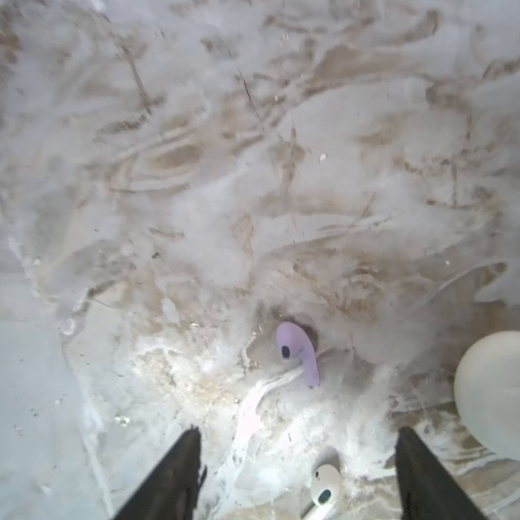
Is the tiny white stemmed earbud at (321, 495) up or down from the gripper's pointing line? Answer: Down.
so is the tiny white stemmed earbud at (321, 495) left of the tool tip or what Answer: No.
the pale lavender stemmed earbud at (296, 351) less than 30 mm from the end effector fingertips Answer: No.
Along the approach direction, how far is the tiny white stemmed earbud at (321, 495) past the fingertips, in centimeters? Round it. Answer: 2 cm.
